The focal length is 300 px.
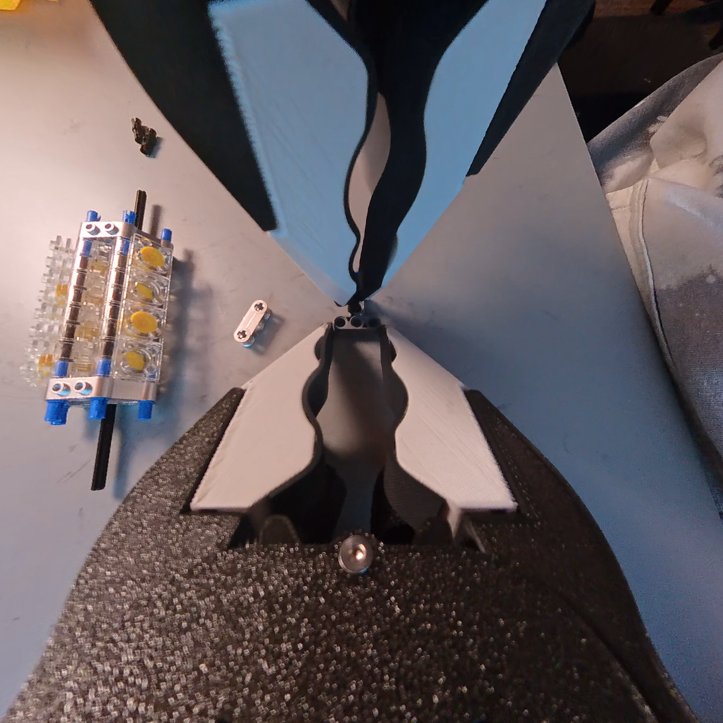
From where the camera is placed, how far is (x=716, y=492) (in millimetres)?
139

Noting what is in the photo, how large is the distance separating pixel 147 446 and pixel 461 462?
0.137 m

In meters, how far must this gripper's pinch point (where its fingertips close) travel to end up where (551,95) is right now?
0.214

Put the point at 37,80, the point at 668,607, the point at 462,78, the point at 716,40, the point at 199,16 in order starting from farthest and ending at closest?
the point at 716,40 > the point at 37,80 > the point at 668,607 > the point at 462,78 > the point at 199,16

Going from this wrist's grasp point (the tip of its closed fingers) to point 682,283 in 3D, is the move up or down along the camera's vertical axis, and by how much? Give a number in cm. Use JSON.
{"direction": "up", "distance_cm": 2.2}

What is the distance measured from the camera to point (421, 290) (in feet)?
0.534

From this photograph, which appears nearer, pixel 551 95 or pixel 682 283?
pixel 682 283

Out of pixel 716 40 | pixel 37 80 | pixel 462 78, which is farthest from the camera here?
pixel 716 40

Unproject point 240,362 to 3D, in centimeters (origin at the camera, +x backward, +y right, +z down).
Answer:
(-14.9, -5.9, 0.0)

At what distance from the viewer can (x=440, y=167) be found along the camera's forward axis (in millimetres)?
82

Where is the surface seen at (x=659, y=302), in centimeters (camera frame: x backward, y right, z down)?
(-15.1, 14.8, -2.9)

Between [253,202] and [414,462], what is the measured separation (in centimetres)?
7.1

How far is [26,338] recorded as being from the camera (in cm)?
14.7

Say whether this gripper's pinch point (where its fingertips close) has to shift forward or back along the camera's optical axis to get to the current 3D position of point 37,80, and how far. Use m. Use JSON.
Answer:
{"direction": "forward", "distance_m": 0.038}

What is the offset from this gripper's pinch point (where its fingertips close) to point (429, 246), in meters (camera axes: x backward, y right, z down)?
(-0.018, 0.038, -0.050)

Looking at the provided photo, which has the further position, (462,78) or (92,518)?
(92,518)

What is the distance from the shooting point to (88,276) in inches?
5.25

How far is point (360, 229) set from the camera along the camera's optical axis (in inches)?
6.78

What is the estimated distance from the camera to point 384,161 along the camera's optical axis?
176 millimetres

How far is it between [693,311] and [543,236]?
7.7cm

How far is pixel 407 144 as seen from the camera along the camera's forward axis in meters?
0.079

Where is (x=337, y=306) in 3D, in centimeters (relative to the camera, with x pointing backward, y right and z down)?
(-15.8, -1.2, -2.9)

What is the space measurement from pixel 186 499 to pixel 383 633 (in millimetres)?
46

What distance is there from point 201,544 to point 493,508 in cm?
5.8

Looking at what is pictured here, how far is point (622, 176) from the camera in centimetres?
19.6

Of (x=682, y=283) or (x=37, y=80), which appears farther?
(x=37, y=80)

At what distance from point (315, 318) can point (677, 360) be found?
174 mm
